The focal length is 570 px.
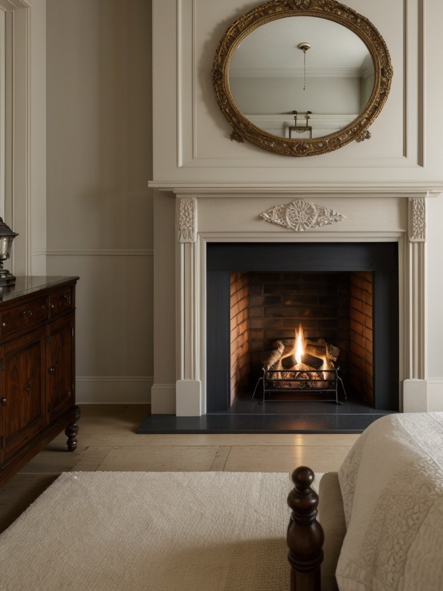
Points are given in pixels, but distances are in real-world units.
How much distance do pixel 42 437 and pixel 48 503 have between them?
351mm

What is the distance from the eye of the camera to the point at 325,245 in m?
3.66

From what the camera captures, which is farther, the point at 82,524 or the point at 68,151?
the point at 68,151

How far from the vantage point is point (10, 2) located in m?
3.48

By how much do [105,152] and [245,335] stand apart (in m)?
1.63

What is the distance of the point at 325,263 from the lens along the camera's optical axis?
3.67 m

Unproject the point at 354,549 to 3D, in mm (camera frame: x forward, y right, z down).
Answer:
(1262, 294, 561)

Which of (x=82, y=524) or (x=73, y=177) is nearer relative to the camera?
(x=82, y=524)

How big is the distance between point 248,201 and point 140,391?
4.98 feet

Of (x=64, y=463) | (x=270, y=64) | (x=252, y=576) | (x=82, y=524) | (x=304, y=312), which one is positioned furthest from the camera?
(x=304, y=312)

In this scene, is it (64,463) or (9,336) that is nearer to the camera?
(9,336)

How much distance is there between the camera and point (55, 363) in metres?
2.88

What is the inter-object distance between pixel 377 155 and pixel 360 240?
53 centimetres

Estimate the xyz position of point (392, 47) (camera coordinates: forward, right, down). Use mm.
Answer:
(3508, 1053, -1523)

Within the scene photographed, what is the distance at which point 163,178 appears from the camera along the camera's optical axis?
11.7 feet

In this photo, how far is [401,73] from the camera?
3522 millimetres

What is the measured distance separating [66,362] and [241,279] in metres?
1.50

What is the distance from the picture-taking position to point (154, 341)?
373 centimetres

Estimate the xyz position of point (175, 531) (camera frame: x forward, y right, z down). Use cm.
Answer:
(218, -18, 90)

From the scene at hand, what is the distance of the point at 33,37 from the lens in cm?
365

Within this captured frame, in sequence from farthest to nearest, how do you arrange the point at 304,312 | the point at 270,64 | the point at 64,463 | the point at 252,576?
the point at 304,312, the point at 270,64, the point at 64,463, the point at 252,576

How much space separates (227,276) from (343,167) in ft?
3.27

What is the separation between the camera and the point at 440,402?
11.7ft
